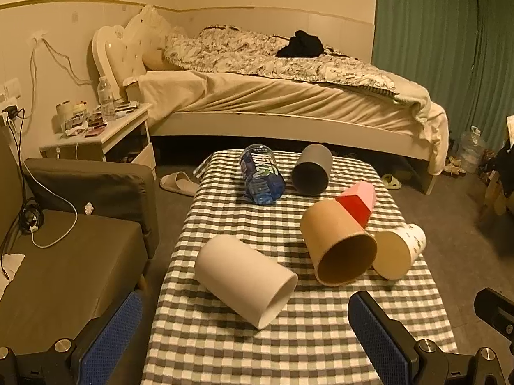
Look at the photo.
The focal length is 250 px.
- Compared with the grey cup at (311, 172), does the white cup at (250, 283) need the focus ring turned more toward minimum focus?
= yes
- If a robot misplaced the white cup at (250, 283) onto the brown paper cup at (341, 250)'s location, which direction in the image fixes it, left or right?
= left
- To shift a digital zoom from framing the white cup at (250, 283) to framing the brown paper cup at (341, 250), which horizontal direction must the view pan in the image, right or left?
= right
- If you scatter-plot the objects' pixel coordinates on matplotlib's default y-up axes without inverting them, which of the grey cup at (311, 172) or the brown paper cup at (341, 250) is plotted lower?
= the grey cup
- If the camera's view of one object were obstructed by the other after lining them up, which would be getting obstructed, the white cup at (250, 283) or the grey cup at (311, 172)?
= the grey cup
